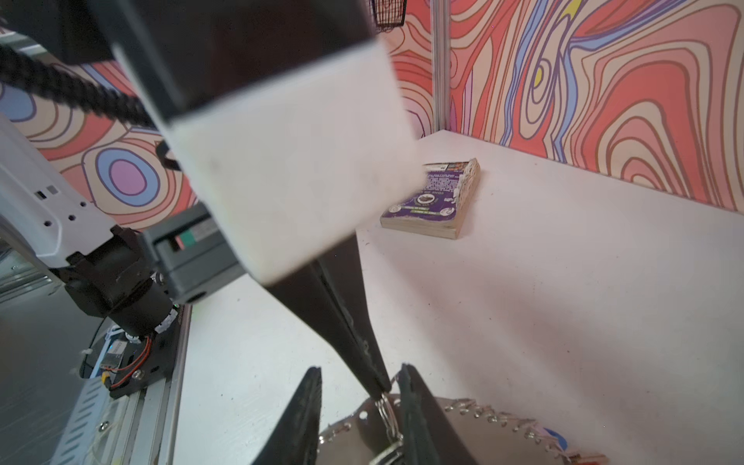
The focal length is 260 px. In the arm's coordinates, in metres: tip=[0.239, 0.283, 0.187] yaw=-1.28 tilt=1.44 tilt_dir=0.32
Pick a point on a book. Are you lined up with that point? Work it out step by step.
Book: at (432, 214)
Spot straight below the gripper: (374, 437)
Error right in the image ≈ 0.102 m
Error up in the image ≈ 0.312 m
Image right, in the arm's axes = (cos(yaw), sin(yaw)) = (cos(-1.28), sin(-1.28)) = (0.287, -0.958)
Image up, in the arm's axes = (-sin(yaw), cos(yaw)) = (0.958, 0.287)
Move = error right · image right + error up · image up = 0.102 · (0.287, -0.958) + 0.312 · (0.958, 0.287) = (0.328, -0.008) m
Target = tip + move = (0.239, 0.283) + (0.328, -0.008) = (0.567, 0.275) m
Length of the move = √(0.328² + (-0.008)²) = 0.328 m
Lined up (within 0.02 m)? 0.328 ≥ 0.02, so no
